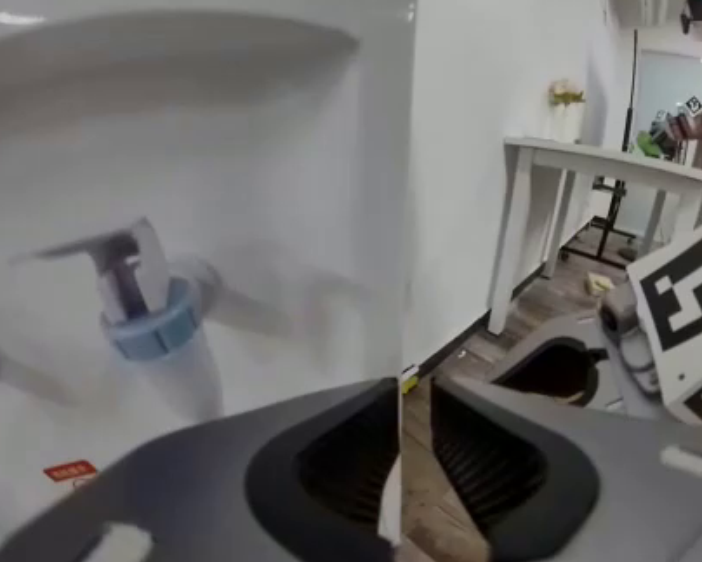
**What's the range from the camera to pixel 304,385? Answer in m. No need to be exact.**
Roughly 0.14m from the viewpoint.

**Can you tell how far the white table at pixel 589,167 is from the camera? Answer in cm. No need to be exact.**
It's roughly 46cm from the lens.

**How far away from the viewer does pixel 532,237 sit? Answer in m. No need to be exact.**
Its depth is about 1.04m.

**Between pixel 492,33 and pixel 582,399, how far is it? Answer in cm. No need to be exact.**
My estimate is 78cm.

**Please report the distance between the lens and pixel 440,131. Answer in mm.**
Roughly 468mm from the viewpoint.

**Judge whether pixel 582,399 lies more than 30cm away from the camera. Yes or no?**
No.

